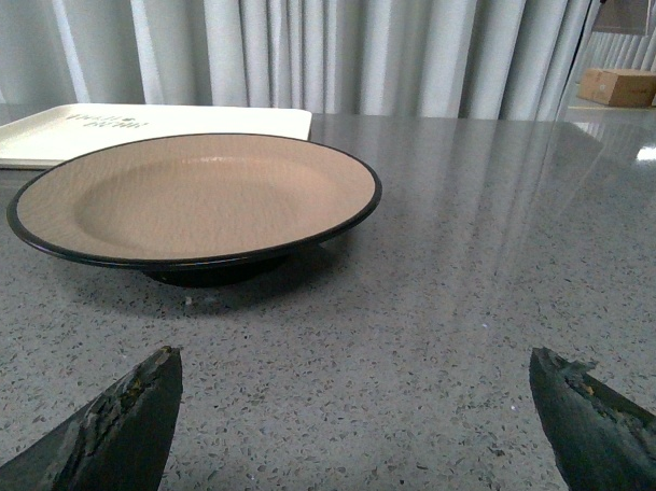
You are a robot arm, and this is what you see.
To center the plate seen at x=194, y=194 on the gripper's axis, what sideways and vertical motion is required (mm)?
left 97 millimetres, down 46 millimetres
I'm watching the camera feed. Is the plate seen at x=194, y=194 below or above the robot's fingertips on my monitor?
above
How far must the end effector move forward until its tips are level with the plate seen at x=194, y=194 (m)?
0.229 metres
